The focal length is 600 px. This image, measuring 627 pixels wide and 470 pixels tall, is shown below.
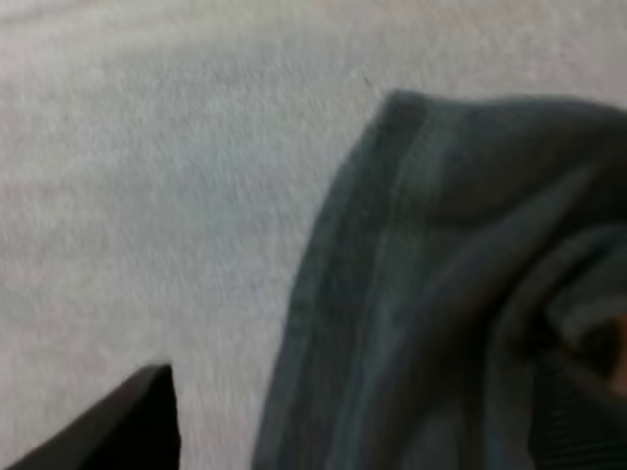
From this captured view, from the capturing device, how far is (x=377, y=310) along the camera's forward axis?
13.55 inches

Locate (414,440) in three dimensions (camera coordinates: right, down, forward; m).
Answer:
(0.049, 0.103, 0.314)

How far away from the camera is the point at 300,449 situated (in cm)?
34.1

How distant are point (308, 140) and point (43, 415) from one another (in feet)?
0.856

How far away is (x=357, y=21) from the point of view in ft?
1.337

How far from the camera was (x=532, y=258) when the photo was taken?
0.305 m

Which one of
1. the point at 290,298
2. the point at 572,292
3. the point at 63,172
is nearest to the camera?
the point at 572,292

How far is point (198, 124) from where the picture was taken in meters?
0.432

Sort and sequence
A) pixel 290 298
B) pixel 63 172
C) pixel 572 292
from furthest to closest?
pixel 63 172 > pixel 290 298 > pixel 572 292

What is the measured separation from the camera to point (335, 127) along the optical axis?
0.391m

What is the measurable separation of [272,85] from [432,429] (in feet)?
0.821

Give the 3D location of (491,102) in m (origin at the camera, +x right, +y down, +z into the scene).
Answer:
(0.101, -0.085, 0.357)

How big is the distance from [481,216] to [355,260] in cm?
8.1

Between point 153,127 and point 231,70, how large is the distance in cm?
7.3

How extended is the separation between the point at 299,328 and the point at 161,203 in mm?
144

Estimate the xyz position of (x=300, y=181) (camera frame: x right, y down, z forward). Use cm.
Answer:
(-1.3, -4.1, 38.9)

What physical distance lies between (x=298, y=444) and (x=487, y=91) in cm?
23.6

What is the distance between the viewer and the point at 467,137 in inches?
13.32

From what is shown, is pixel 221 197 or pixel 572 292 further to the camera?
pixel 221 197

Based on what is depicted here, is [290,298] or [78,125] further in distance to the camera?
[78,125]

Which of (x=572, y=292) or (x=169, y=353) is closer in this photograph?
(x=572, y=292)

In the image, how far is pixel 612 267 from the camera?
29.6cm

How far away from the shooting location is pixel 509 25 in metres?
0.366
